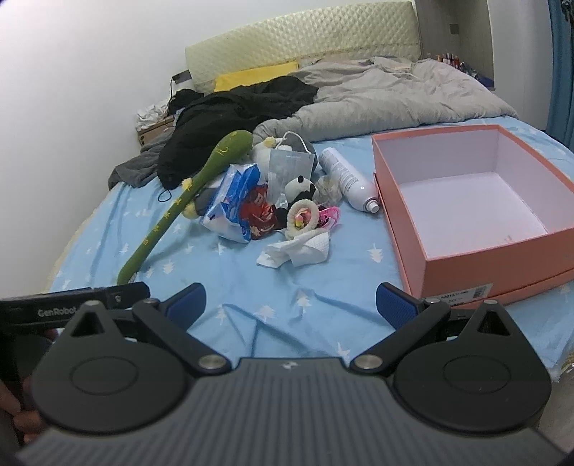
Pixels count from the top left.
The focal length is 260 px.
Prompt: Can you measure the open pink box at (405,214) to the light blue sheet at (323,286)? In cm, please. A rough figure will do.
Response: ~16 cm

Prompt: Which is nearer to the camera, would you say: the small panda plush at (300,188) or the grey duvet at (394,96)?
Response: The small panda plush

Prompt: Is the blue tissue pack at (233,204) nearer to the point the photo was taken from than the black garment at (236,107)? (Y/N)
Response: Y

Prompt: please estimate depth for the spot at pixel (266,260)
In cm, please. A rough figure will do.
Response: ~44 cm

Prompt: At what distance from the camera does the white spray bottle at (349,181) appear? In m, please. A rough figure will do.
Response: ~0.50 m

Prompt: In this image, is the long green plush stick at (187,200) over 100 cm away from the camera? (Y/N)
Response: N

